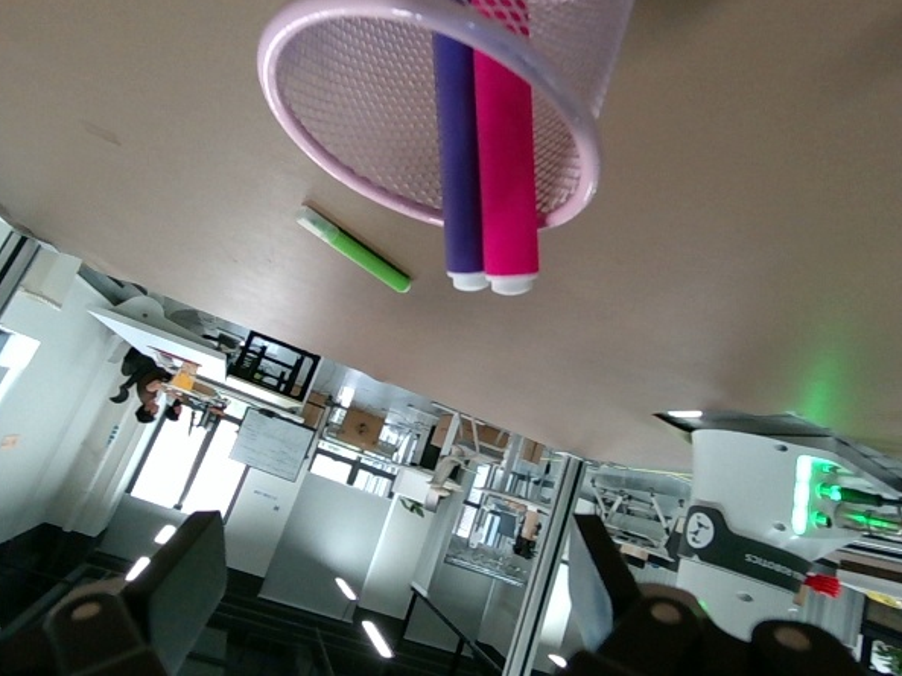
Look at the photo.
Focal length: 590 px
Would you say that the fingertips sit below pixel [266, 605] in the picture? no
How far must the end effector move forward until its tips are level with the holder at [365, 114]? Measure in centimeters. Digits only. 2.8
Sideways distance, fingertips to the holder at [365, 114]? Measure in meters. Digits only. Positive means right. -0.013
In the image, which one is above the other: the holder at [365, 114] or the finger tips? the holder at [365, 114]
